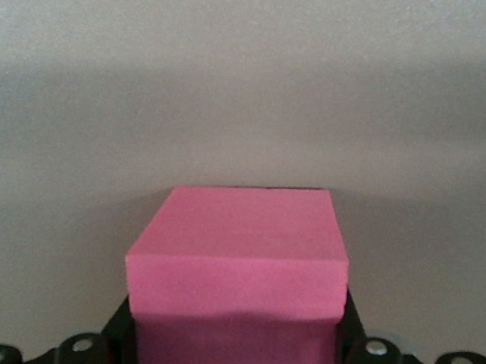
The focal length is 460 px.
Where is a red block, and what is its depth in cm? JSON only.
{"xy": [237, 269], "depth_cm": 11.8}
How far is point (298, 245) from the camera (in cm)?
12.6
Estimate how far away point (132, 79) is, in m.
0.165
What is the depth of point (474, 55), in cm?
17.0
